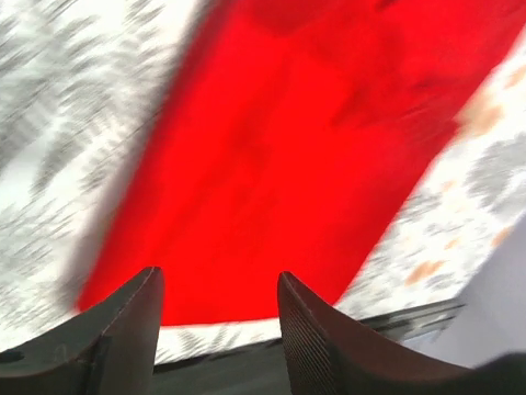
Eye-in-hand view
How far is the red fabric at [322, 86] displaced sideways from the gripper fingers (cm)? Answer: Estimate: 5 cm to the right.
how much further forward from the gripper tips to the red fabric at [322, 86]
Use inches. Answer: 4 in ahead.
